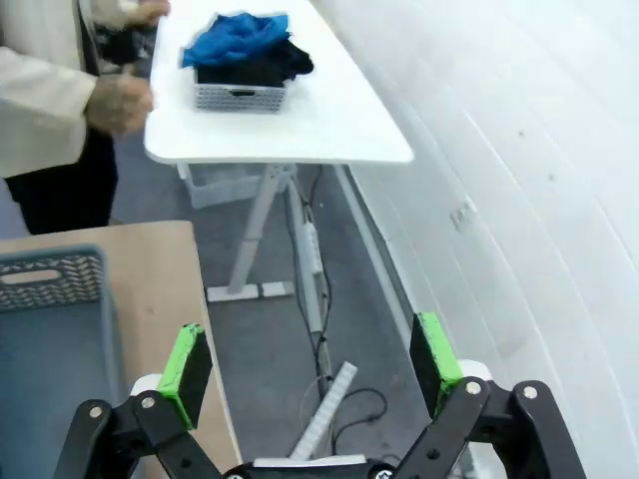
Is distance camera to point 157,189 smaller than 3 m?
Answer: Yep
Estimate the camera's range to point 207,396. In m, please.
Answer: ~0.41 m
How far is point 325,292 from me, looking through this camera (m)?
Answer: ~1.60 m
Roughly how much farther back than point 557,287 is point 218,290 (m)?
Answer: ~0.46 m
At what distance from the camera does point 29,319 appear (m)?
Answer: ~0.37 m
Please tell me the depth of point 480,197 as seen from the camera. In m, please.
Answer: ~1.23 m
how far away is point 29,319 from point 325,292
In m, please.
Answer: ~1.30 m
How far would I have to move to get from point 207,396 to point 557,287 in a straight line (m)?
Answer: ~1.04 m
